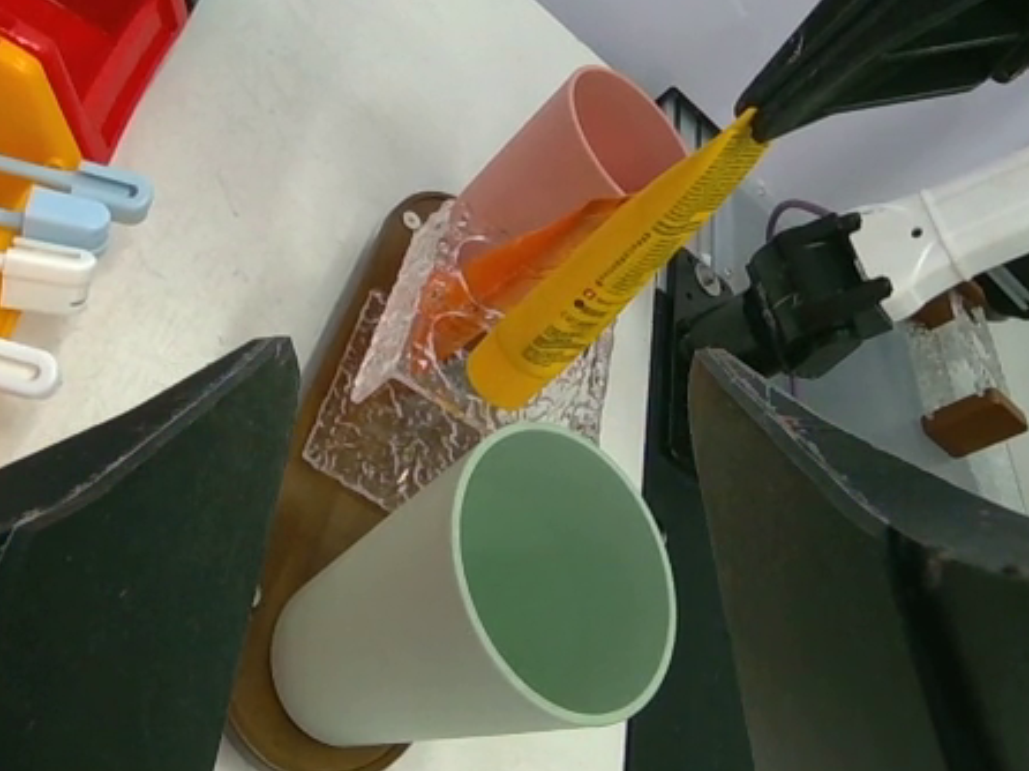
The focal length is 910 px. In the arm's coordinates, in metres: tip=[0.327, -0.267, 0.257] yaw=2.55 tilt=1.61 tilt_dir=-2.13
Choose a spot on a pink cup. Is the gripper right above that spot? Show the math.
Pink cup: at (547, 158)
Going straight down, the gripper lands at: (17, 692)
Error right in the picture ≈ 0.107 m
Error up in the picture ≈ 0.216 m
Picture right, in the arm's axes = (cos(yaw), sin(yaw)) = (cos(2.55), sin(2.55)) = (-0.830, 0.558)
Picture up, in the arm's axes = (-sin(yaw), cos(yaw)) = (-0.558, -0.830)
Move = error right × picture right + error up × picture up = 0.107 × (-0.830, 0.558) + 0.216 × (-0.558, -0.830) = (-0.209, -0.120) m
Goal = tip + move = (0.327, -0.267) + (-0.209, -0.120) = (0.118, -0.387) m
Distance to move = √((-0.209)² + (-0.120)²) = 0.241 m
Lined up (within 0.02 m)? 0.241 ≥ 0.02, so no
